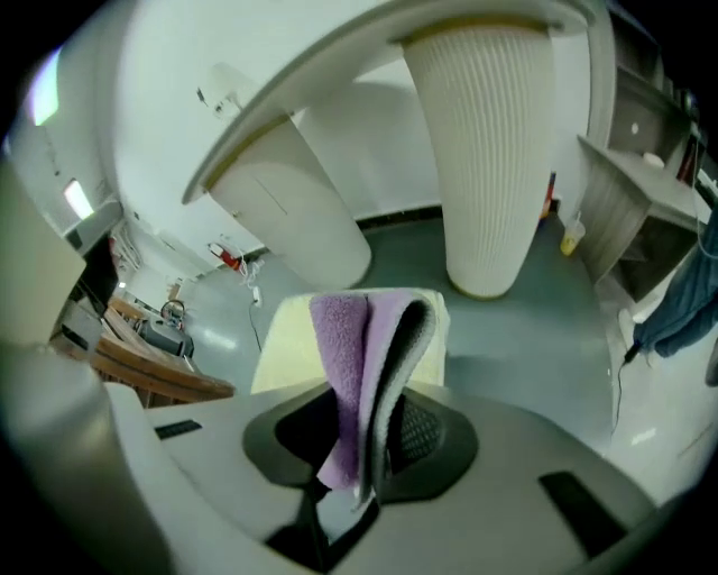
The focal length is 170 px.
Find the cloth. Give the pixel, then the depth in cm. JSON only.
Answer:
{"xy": [356, 361], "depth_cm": 8.4}

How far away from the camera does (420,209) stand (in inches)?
33.57

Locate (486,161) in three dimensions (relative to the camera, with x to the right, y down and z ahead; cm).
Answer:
(22.3, -23.1, 21.8)

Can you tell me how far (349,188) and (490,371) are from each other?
1.028 meters

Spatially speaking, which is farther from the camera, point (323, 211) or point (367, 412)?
point (323, 211)

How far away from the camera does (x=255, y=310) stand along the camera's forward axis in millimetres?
1216

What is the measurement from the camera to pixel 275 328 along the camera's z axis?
32.0 cm

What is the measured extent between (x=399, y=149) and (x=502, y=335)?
2.752 ft

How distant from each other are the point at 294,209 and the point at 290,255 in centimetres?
19.5

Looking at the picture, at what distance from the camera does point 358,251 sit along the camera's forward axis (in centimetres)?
78.6

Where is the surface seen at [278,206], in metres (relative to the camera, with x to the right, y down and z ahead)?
(-0.259, -0.265, 0.470)

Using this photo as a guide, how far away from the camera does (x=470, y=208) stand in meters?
0.325

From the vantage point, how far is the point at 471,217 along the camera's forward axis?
0.343 meters

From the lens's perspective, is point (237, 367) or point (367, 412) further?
point (237, 367)

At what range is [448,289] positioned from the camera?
651 millimetres

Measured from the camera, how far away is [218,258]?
6.505 feet

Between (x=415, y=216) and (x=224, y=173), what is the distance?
888mm
